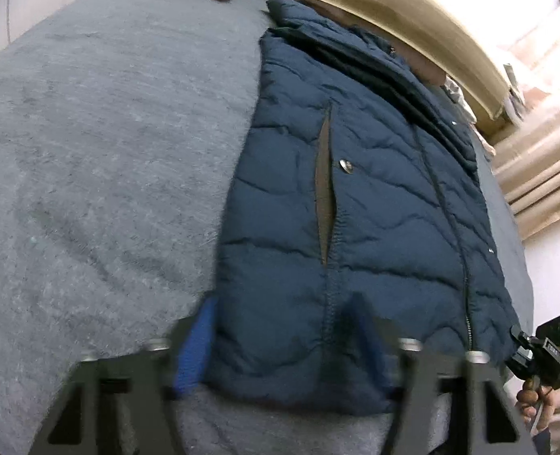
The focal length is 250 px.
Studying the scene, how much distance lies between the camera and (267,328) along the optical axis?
0.372 feet

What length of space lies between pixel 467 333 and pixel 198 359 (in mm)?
238

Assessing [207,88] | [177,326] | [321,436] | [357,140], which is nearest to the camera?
[177,326]

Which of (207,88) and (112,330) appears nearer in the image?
(112,330)

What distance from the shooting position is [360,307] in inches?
4.23

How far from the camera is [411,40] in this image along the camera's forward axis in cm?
48.0

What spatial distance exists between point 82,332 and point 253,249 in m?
0.10

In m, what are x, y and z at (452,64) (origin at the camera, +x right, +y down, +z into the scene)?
(0.531, -0.513, 0.500)

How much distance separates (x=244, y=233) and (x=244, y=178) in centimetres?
3.5

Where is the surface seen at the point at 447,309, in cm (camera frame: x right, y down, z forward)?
(14.2, 6.9, 16.6)

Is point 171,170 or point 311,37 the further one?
point 311,37

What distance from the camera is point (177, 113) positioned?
143mm

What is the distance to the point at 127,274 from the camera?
0.346 feet

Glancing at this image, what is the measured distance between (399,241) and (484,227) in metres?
0.29

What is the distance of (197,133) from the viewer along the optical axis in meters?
0.15

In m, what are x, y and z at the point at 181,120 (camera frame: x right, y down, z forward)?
(-0.065, -0.071, 0.144)

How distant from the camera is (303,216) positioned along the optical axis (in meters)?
0.15

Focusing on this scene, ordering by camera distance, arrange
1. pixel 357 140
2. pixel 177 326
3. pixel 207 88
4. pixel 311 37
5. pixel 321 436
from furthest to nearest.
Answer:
pixel 311 37, pixel 357 140, pixel 207 88, pixel 321 436, pixel 177 326

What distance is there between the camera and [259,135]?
0.16 m

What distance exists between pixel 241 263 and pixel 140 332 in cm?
6.3

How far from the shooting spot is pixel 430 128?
0.33 m

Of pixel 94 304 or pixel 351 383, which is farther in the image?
pixel 351 383

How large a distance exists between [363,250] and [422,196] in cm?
12.1
